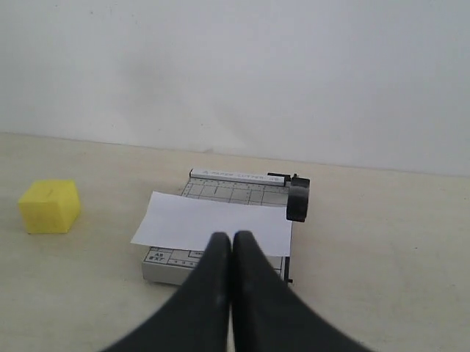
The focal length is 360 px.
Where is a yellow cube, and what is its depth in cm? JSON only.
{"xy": [49, 205], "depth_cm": 53.2}
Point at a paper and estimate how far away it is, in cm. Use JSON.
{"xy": [177, 223], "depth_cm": 51.6}
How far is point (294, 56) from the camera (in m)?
0.638
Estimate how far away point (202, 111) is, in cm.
73.3
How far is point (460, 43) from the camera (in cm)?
57.3
